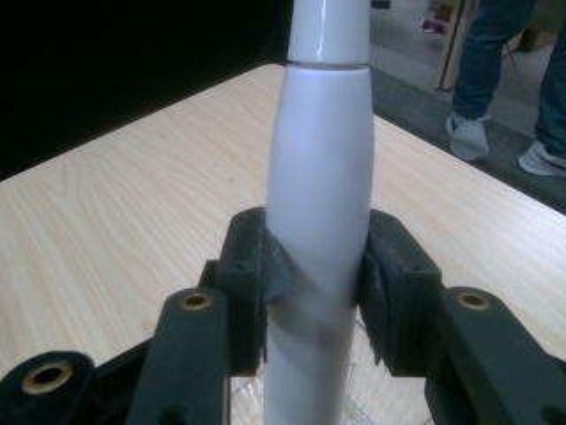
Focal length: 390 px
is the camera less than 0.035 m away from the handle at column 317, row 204 no
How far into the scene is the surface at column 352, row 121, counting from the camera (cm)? 8.0 cm
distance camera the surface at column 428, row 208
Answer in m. 0.374 m
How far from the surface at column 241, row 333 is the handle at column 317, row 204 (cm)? 3.0 cm
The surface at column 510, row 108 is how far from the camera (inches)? 54.7 in
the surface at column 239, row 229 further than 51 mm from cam yes
